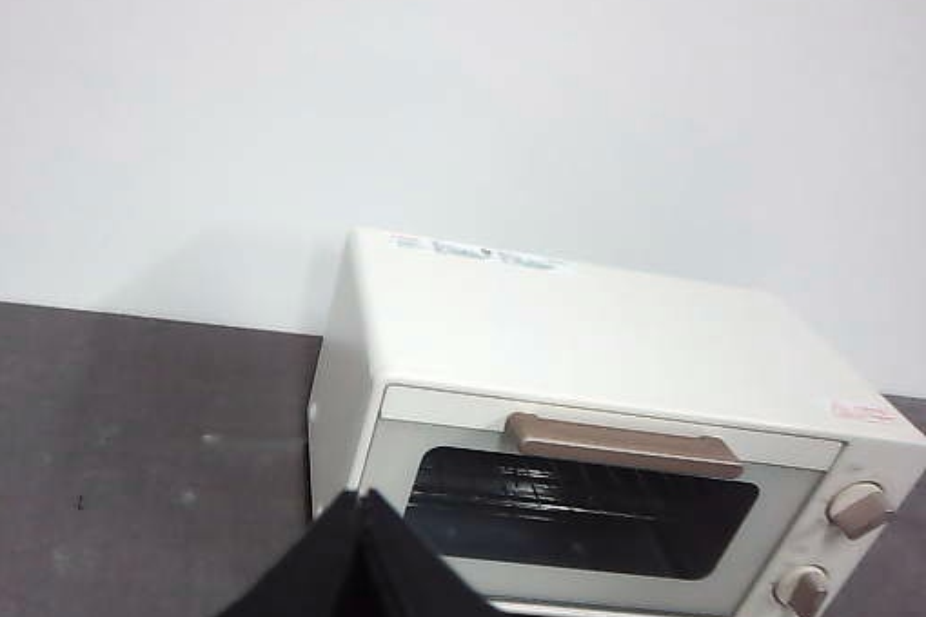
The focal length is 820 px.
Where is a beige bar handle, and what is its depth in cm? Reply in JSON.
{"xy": [678, 454], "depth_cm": 46.2}
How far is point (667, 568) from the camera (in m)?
0.577
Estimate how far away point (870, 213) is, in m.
0.855
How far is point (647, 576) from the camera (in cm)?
56.8
